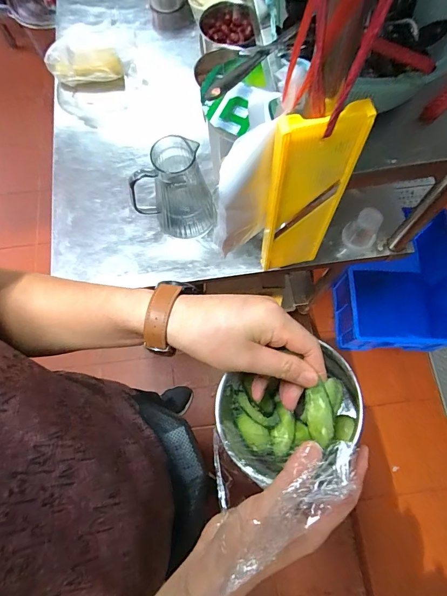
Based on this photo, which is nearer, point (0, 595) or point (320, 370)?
point (0, 595)

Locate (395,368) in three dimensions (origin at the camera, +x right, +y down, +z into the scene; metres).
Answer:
(0.662, 0.273, 1.375)

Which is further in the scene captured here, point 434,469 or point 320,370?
point 434,469

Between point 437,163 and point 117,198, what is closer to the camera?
point 437,163

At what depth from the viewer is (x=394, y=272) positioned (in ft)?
4.75

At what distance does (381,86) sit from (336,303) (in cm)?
99.6

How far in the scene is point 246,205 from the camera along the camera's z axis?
1.527 feet

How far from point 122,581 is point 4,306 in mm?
274

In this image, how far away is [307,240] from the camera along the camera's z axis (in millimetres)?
610

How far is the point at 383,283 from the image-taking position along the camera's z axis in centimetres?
146.1

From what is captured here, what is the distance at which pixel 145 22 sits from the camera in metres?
0.96

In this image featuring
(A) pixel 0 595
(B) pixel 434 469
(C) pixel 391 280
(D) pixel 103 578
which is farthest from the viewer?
(C) pixel 391 280

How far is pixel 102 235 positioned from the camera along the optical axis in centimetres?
79.3

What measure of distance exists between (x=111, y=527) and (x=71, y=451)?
0.08 metres

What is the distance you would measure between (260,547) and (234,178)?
37.6 centimetres

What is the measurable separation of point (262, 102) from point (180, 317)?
0.32 meters

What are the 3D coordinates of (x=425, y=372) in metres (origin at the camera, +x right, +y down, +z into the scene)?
(0.752, 0.277, 1.332)

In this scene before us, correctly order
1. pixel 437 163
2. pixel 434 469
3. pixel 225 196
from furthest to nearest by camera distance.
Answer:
pixel 434 469 > pixel 437 163 > pixel 225 196

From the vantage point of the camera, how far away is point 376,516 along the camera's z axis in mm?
1239

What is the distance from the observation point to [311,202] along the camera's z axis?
1.639 ft

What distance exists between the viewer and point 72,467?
0.29 m

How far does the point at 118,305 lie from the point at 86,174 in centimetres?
65.2

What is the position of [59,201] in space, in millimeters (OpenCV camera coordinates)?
(-378, -222, 824)
